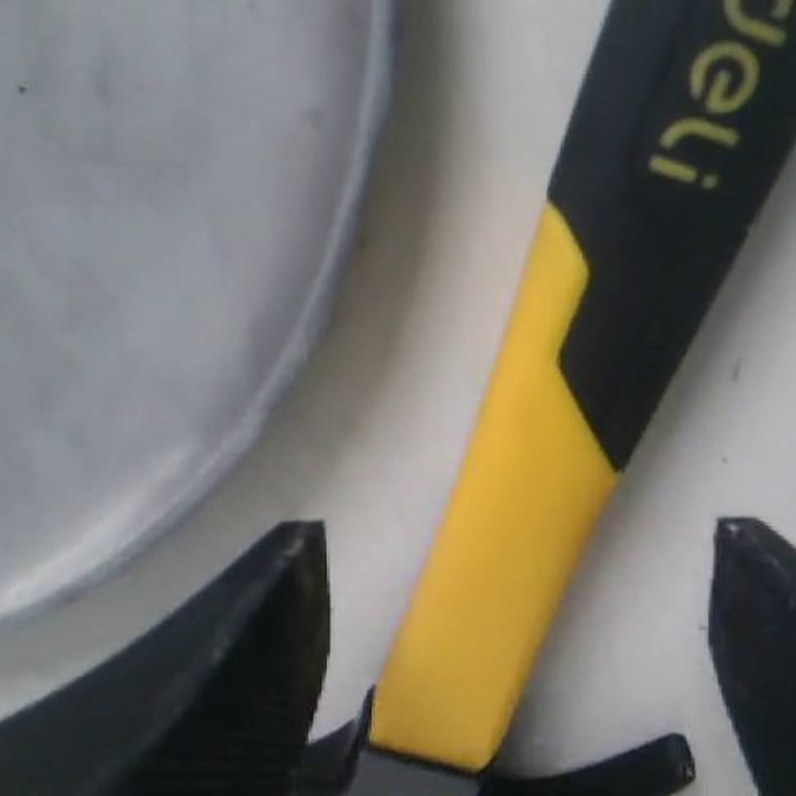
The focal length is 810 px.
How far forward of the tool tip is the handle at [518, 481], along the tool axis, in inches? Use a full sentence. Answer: Only counting the approach direction, the handle at [518, 481] is forward of the fingertip plane by 0.7 in.
